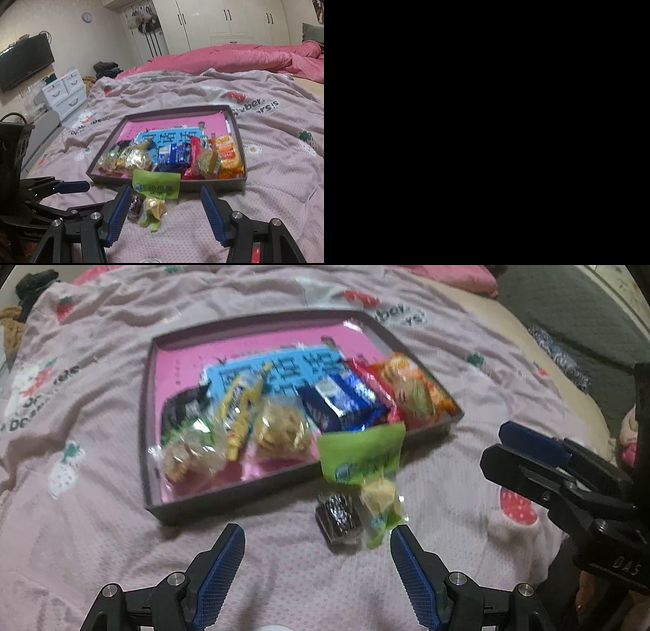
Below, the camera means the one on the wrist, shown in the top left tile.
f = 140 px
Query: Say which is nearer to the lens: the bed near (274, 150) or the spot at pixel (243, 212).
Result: The spot at pixel (243, 212).
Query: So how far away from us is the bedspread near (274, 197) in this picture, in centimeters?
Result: 13.7 centimeters.
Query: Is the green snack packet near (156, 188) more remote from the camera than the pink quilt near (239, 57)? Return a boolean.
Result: False
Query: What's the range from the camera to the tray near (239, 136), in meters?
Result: 0.238 meters.
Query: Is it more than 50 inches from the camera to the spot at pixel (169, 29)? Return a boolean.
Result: True
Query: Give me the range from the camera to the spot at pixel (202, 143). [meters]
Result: 0.269 meters.
